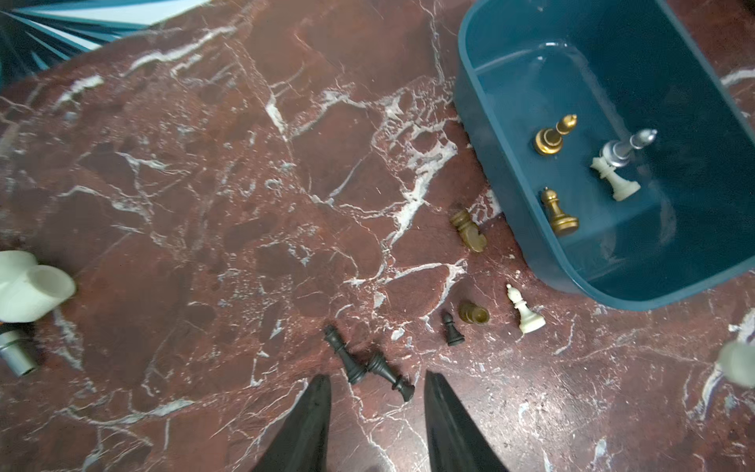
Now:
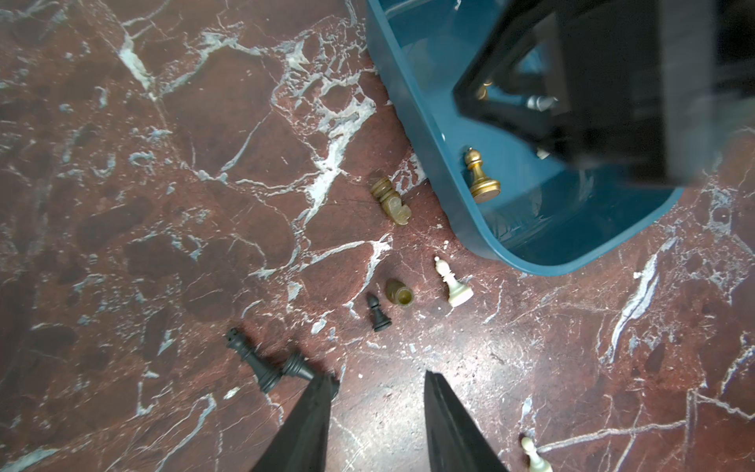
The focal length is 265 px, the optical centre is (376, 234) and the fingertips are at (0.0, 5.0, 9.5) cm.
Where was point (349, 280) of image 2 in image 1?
[426, 296]
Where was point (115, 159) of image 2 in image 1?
[255, 183]
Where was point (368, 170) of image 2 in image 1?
[448, 202]
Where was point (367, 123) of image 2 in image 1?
[448, 163]
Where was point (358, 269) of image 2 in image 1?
[434, 287]
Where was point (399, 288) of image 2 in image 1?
[475, 307]
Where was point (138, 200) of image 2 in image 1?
[268, 215]
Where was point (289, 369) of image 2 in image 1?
[373, 367]
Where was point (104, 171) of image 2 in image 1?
[247, 192]
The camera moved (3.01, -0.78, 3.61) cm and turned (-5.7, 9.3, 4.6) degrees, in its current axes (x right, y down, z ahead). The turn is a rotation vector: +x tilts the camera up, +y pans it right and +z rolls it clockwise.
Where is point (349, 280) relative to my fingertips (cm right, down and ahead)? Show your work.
Match in image 1: (426, 296)
Lens distortion: small
Corrected for the turn = (426, 296) rotated by (5.7, -9.3, -4.6) degrees = (386, 266)
Shift in x = 386 - 349 = 37 px
Pixels from centre = 386 - 376 = 10 px
Depth = (focal length * move right - pixels from centre * move ahead) / shift = (265 * 3.01 - 10 * 3.61) / 37 = (797.65 - 36.1) / 37 = 761.55 / 37 = 20.6 cm
Right of the camera ≈ -2.1 cm
Down from the camera ≈ 3.4 cm
From the fingertips = (right, down, depth) - fingertips = (-2.1, 3.4, 20.6) - (0.0, 5.0, 9.5) = (-2.1, -1.6, 11.1) cm
Is that point where the fingertips would close? no
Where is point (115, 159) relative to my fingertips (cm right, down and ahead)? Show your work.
Match in image 1: (255, 183)
Lens distortion: small
Corrected for the turn = (255, 183) rotated by (5.7, -9.3, -4.6) degrees = (189, 162)
Shift in x = 189 - 115 = 74 px
Pixels from centre = 189 - 376 = -187 px
Depth = (focal length * move right - pixels from centre * move ahead) / shift = (265 * 3.01 - (-187) * 3.61) / 74 = (797.65 - (-675.07)) / 74 = 1472.72 / 74 = 19.9 cm
Right of the camera ≈ -19.7 cm
Down from the camera ≈ -5.3 cm
From the fingertips = (right, down, depth) - fingertips = (-19.7, -5.3, 19.9) - (0.0, 5.0, 9.5) = (-19.7, -10.3, 10.4) cm
Is that point where the fingertips would close? no
